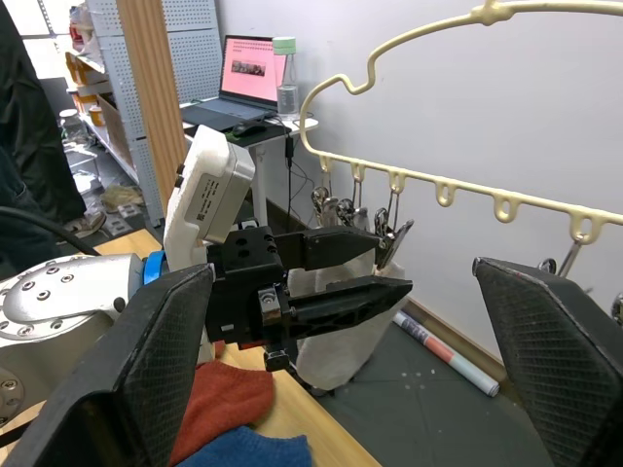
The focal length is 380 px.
what is distance of the spot at (221, 303) to the camera
~0.174 meters
What's the depth to the spot at (527, 290)?
~0.081 meters
delta depth the spot at (422, 329) vs the spot at (164, 47)?
~0.826 meters
Okay, the spot at (288, 261) versus the spot at (238, 288): which one's closer to the camera?
the spot at (238, 288)
Please give distance of the spot at (238, 288) from the spot at (164, 47).
~0.277 meters
Along the viewing direction, how far away is the spot at (23, 307)?
~0.167 meters
Any idea how far the spot at (288, 261) is from the spot at (527, 290)?
~0.151 meters
